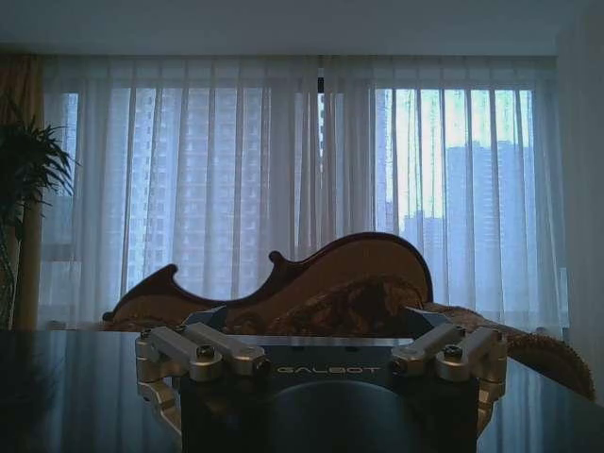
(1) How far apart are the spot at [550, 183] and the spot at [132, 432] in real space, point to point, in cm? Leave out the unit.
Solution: 292.7
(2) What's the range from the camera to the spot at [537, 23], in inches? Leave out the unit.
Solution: 78.9
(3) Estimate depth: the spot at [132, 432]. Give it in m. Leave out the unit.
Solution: 0.286
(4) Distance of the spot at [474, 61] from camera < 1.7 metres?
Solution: no
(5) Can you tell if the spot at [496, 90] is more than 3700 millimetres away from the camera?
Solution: no
